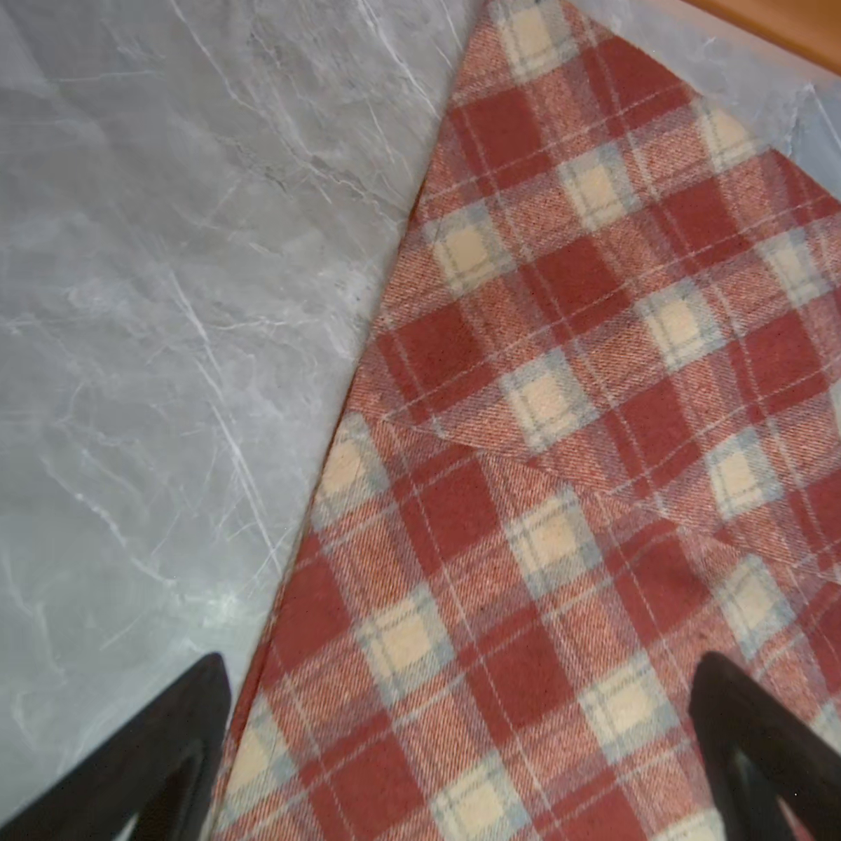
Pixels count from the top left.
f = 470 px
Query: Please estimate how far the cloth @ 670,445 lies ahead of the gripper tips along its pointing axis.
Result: 18.0 centimeters
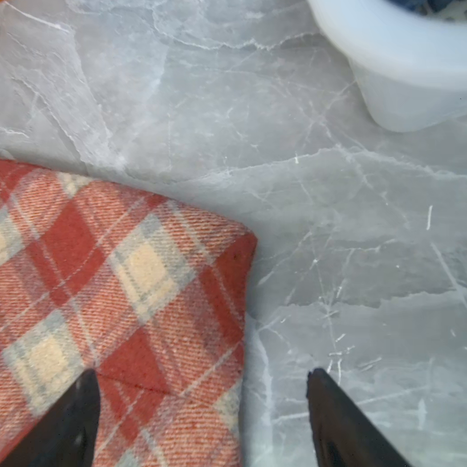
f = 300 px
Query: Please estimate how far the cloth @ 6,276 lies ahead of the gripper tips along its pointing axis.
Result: 11.3 centimeters
